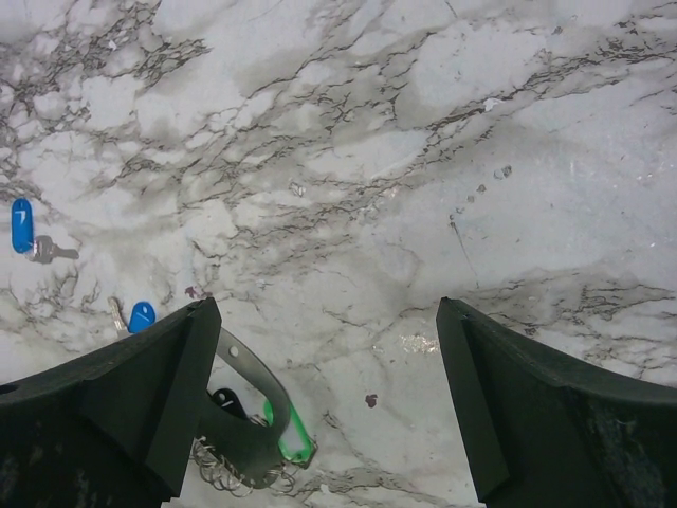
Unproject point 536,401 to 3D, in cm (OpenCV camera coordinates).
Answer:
(3.5, 2.6, 7.5)

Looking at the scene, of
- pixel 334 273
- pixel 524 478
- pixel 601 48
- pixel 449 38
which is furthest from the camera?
pixel 334 273

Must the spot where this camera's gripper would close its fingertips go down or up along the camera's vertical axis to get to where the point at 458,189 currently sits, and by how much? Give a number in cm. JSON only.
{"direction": "up", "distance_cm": 5.7}

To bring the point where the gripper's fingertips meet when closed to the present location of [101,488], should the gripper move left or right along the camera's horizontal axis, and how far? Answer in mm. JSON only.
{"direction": "left", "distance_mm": 41}

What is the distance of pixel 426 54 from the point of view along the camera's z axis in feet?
0.750

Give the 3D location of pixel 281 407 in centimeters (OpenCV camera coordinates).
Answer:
(-4.1, 10.4, 28.5)

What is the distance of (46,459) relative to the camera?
0.065m

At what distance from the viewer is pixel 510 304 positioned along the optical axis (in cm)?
22.6

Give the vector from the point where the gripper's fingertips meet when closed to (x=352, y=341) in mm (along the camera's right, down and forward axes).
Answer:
(13, 34, 113)

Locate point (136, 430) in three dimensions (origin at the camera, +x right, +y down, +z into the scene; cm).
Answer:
(-4.6, 3.9, 9.2)

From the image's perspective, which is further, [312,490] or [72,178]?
[72,178]

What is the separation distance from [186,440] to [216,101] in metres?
0.231

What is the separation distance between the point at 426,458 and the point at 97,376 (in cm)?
22.1

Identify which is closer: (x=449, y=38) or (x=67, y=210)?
(x=449, y=38)

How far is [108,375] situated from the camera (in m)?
0.083

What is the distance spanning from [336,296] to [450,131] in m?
0.118

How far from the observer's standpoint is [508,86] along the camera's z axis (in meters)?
0.215

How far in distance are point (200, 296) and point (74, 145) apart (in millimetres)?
170

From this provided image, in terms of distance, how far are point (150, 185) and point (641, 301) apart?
320 mm

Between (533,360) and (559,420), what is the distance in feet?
0.067

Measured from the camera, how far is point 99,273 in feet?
1.112

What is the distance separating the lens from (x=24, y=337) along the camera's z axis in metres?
0.384

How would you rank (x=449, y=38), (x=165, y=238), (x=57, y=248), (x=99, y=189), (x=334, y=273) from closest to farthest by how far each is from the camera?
(x=449, y=38) → (x=334, y=273) → (x=165, y=238) → (x=99, y=189) → (x=57, y=248)

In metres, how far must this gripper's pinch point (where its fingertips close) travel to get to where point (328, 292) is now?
0.116

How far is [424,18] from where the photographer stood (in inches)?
8.95

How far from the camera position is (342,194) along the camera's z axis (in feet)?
0.836

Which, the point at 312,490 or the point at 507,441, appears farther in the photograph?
the point at 312,490
